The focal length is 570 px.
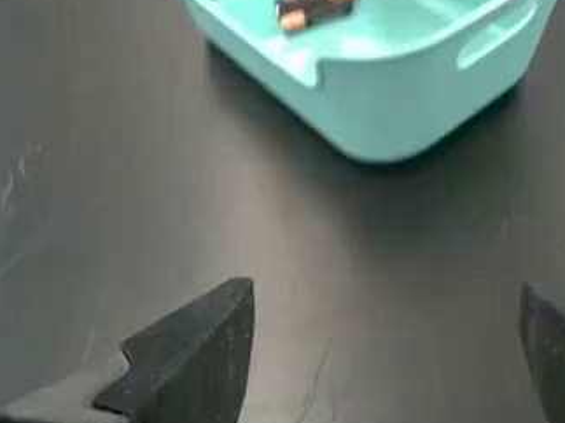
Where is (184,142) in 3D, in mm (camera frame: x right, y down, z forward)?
(-55, -39, 331)

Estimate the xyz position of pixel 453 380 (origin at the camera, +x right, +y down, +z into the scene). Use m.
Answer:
(0.069, 0.068, 0.222)

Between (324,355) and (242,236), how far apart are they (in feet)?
0.250

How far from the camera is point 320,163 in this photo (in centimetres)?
30.6

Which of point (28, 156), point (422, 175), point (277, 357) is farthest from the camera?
point (28, 156)

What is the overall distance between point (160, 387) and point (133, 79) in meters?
0.334

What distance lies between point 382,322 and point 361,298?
0.050ft

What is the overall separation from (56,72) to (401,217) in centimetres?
25.5

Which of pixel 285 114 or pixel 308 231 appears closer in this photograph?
pixel 308 231

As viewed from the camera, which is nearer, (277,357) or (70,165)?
(277,357)

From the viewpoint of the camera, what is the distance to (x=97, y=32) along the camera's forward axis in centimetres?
41.3

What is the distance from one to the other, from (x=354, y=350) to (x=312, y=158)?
0.373 feet

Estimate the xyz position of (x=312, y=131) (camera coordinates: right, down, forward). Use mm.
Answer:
(17, -45, 321)

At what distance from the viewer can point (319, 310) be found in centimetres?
25.3

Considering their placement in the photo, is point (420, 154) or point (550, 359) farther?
point (420, 154)

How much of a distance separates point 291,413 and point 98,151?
0.635 feet

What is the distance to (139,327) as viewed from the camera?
10.16 inches

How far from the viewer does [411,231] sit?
27.1cm

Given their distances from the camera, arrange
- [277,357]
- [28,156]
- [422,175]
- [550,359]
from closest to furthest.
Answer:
[550,359]
[277,357]
[422,175]
[28,156]

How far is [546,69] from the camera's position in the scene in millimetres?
326

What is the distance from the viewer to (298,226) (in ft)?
0.929

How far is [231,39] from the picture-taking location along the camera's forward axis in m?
0.316

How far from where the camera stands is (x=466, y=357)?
0.227 meters
